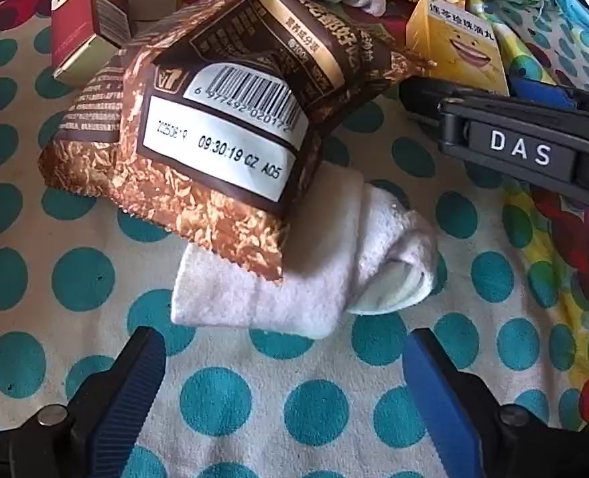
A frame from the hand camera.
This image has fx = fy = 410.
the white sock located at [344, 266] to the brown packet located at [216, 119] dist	52 millimetres
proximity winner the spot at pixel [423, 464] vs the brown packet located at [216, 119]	the brown packet located at [216, 119]
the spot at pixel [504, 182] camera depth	202 millimetres
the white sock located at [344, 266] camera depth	111 millimetres
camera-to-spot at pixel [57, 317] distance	129 millimetres
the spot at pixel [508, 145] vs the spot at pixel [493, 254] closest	the spot at pixel [508, 145]
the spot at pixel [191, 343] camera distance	139 millimetres
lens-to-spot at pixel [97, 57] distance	150 millimetres
